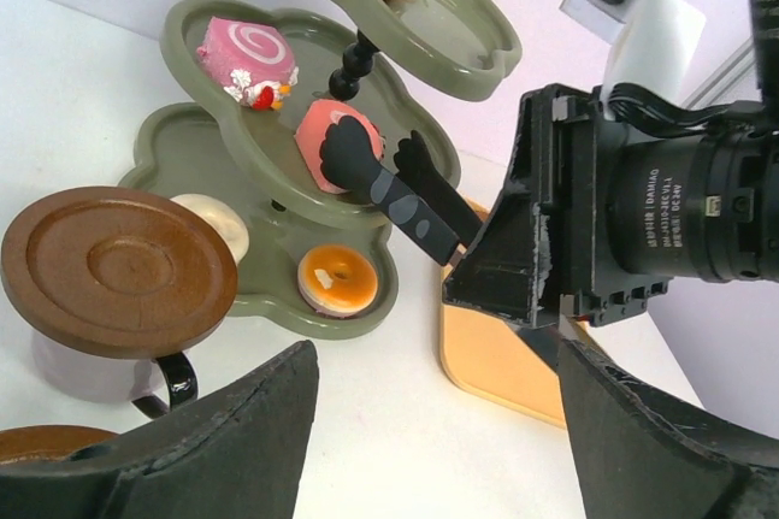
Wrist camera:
the orange donut vs the pink swirl cake at pixel [247, 59] nearer camera	the pink swirl cake
required jaw opening for the orange donut	7.0 cm
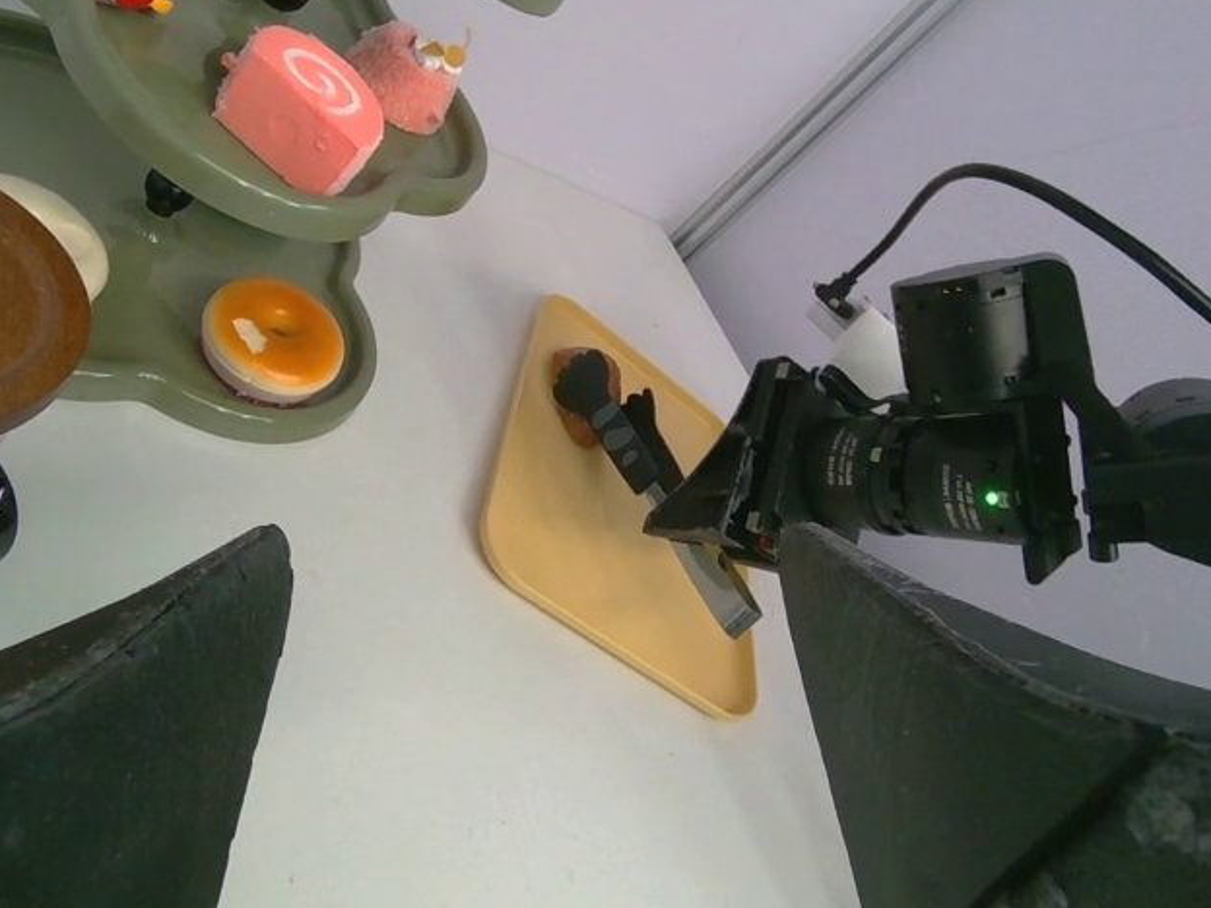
required jaw opening for the orange-glazed donut	7.0 cm
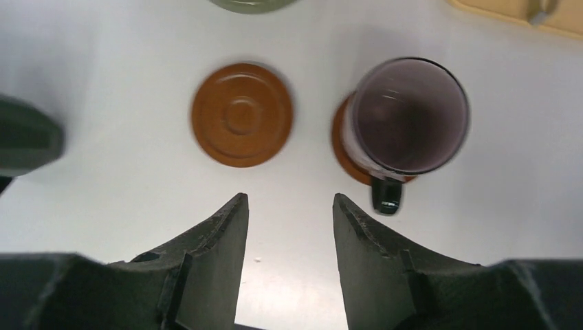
required jaw opening for the brown disc at pixel [241, 119]	10.6 cm
